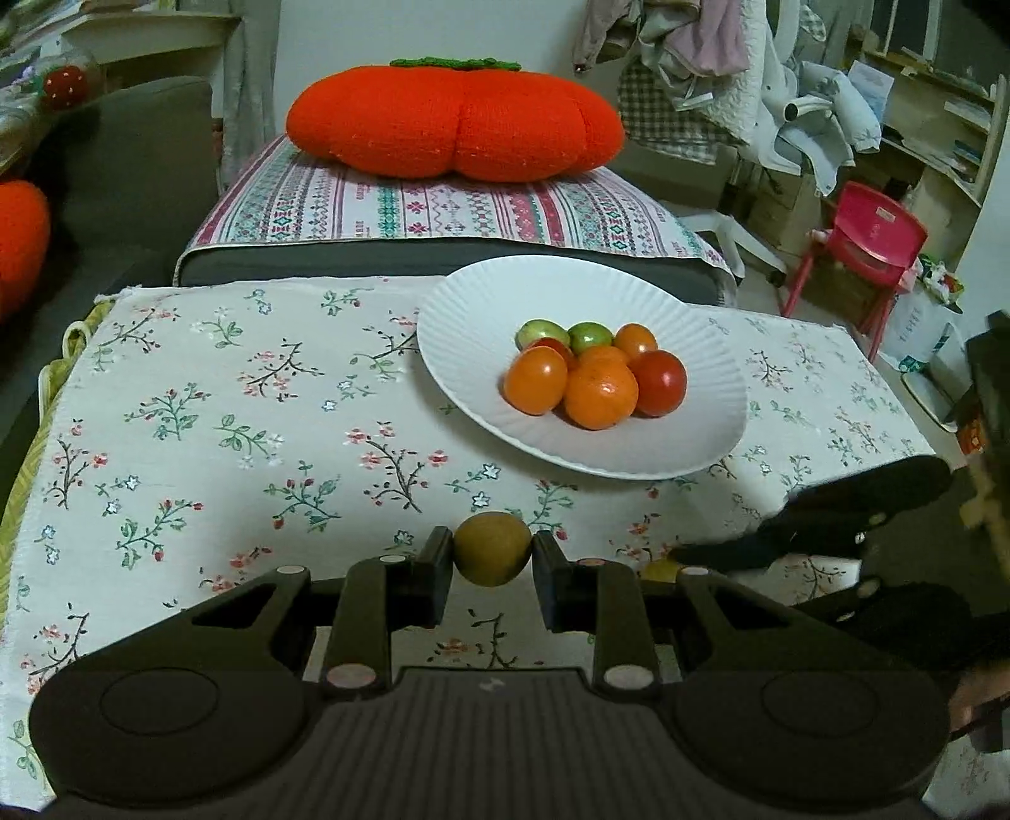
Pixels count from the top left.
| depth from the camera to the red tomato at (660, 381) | 260 millimetres. |
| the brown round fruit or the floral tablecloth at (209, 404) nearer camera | The brown round fruit. |
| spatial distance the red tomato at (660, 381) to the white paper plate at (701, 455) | 50 millimetres. |
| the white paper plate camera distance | 235 millimetres. |
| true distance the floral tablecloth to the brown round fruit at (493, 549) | 216 millimetres. |
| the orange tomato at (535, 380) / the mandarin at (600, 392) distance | 36 millimetres. |
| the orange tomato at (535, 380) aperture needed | 33 millimetres. |
